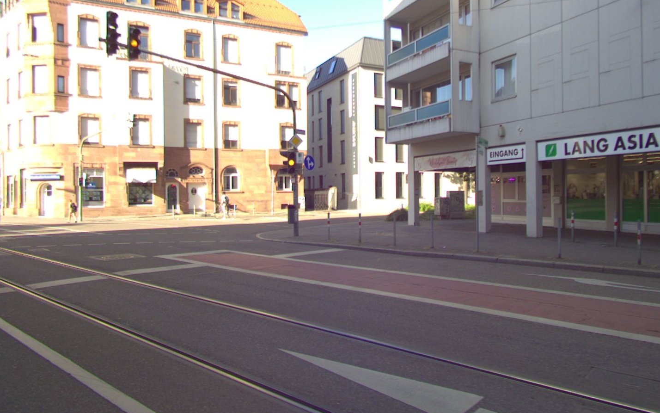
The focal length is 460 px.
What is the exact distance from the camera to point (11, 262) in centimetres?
1110

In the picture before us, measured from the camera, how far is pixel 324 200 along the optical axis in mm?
44208

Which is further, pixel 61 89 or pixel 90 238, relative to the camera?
pixel 61 89

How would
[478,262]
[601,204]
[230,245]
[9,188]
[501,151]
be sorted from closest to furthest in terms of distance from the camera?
[478,262] < [230,245] < [501,151] < [601,204] < [9,188]

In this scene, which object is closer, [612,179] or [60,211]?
[612,179]

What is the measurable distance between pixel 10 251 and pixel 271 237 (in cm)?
856

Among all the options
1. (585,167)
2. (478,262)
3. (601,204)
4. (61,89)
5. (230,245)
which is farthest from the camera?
(61,89)

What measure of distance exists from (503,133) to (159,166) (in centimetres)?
2697

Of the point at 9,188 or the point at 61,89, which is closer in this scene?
the point at 61,89

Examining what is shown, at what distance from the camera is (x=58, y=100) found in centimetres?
3278

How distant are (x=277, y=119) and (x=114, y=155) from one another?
1300cm

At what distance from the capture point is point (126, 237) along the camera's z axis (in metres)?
18.1

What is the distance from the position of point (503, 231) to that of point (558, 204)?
107 inches

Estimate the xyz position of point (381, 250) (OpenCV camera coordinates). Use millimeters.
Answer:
(1477, 1230, 13360)

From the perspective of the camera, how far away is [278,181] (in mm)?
40828

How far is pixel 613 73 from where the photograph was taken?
1273 centimetres

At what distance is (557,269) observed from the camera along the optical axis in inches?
388

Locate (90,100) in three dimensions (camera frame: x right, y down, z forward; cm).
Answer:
(-1765, -757, 3380)

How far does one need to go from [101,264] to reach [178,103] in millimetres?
28406

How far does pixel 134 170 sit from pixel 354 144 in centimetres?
1969

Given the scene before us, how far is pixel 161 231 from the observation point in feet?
69.9

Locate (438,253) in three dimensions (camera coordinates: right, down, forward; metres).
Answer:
(2.89, 1.21, 12.34)

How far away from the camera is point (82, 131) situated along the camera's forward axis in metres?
33.8
